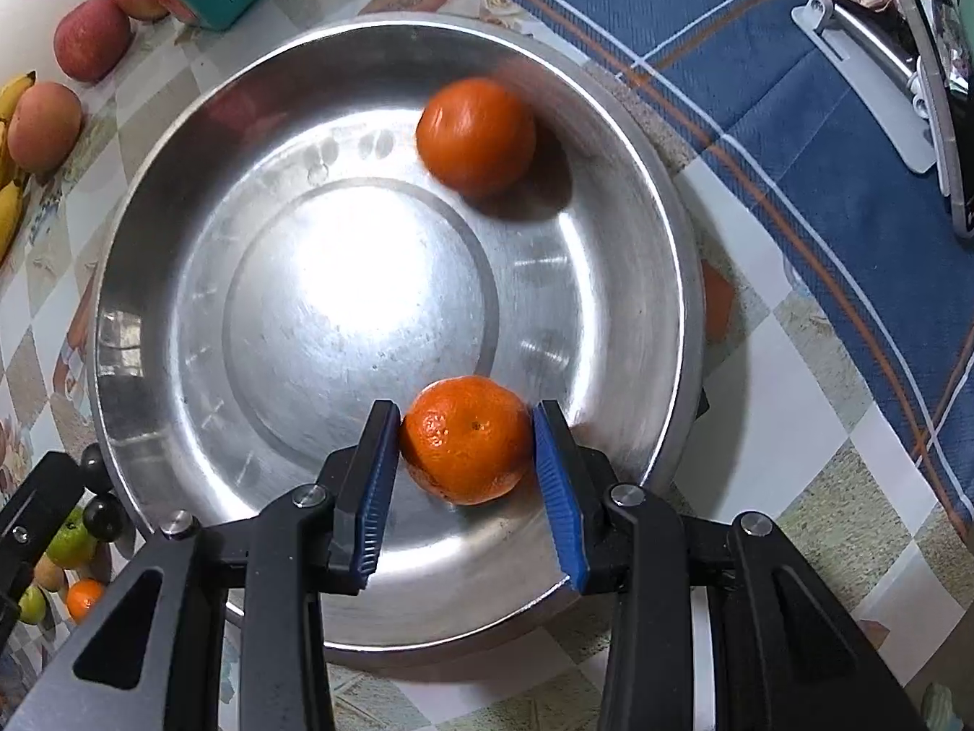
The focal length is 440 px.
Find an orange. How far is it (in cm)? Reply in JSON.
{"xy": [465, 433], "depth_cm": 10.8}
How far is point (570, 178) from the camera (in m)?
0.146
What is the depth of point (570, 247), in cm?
14.6
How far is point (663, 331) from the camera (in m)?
0.113
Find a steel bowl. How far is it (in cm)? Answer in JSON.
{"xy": [289, 274], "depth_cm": 16.7}
